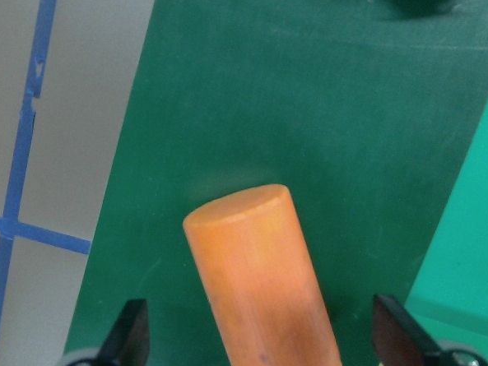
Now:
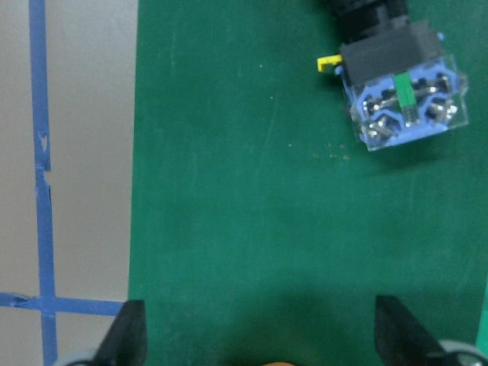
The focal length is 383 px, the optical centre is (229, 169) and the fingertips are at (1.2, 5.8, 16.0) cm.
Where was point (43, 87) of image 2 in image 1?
[49, 15]
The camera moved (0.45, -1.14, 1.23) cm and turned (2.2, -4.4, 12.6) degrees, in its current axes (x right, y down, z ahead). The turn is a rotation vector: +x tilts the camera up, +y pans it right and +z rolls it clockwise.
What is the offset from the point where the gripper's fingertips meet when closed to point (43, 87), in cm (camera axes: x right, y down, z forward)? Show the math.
Same point in image 1: (49, 15)
Lens distortion: small
Without the rotation = (49, 15) rotated by (-2.2, 4.4, -12.6) degrees = (60, 74)
Shift in x = 60 - 43 = 17 px
Pixels from centre = 60 - 229 = -169 px
Depth = (focal length * move right - pixels from centre * move ahead) / shift = (383 * 0.45 - (-169) * 1.23) / 17 = (172.35 - (-207.87)) / 17 = 380.22 / 17 = 22.4 cm
Right of the camera = (x - centre x) * depth / focal length = (43 - 229) * 22.4 / 383 = -10.9 cm
Down from the camera = (y - centre y) * depth / focal length = (87 - 169) * 22.4 / 383 = -4.8 cm
Offset = (right, down, depth) - fingertips = (-10.9, -4.8, 22.4) - (1.2, 5.8, 16.0) = (-12.1, -10.6, 6.4) cm
Between the fingers? no
